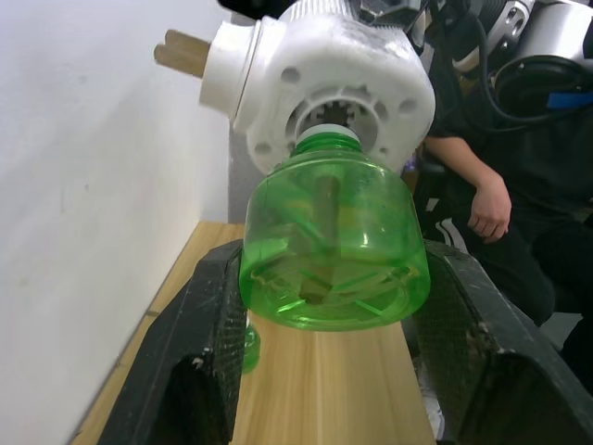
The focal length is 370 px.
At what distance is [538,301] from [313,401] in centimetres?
82.1

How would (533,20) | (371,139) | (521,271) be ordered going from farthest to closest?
1. (521,271)
2. (533,20)
3. (371,139)

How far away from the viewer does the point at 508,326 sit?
6.1cm

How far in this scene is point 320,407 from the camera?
0.330 m

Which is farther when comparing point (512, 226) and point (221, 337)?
point (512, 226)

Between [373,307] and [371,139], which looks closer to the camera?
[373,307]

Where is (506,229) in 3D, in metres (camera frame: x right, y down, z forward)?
(0.530, 0.024, 0.892)

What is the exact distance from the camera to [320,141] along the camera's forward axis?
96 millimetres

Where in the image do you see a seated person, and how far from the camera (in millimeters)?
[491,186], 876 millimeters

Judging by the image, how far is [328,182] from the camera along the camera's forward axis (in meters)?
0.082

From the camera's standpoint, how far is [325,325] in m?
0.091

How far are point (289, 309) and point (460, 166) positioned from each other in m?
0.931

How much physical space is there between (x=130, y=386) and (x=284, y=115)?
8.4 cm

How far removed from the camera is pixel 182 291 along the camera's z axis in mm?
74

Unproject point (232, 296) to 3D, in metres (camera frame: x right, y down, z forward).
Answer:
(-0.012, 0.015, 0.073)

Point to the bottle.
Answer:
(334, 241)

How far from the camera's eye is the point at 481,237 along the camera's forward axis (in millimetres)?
912

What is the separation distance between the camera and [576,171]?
2.923 feet
